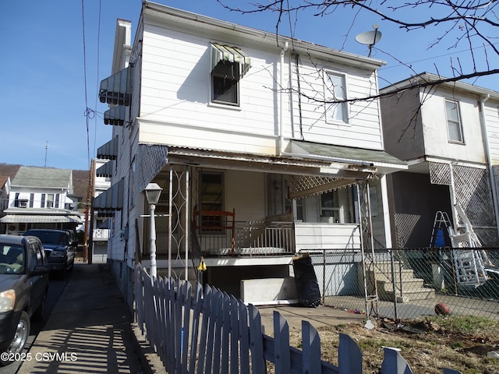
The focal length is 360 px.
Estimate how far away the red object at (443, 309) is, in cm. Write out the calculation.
Edges: (434, 309), (449, 309)
Real size ≈ 31.6 cm
Size in the image = 449 − 434 = 15 px
Distance from the camera = focal length × real size ÷ size in the image = 360 × 31.6 ÷ 15 = 758.4 cm
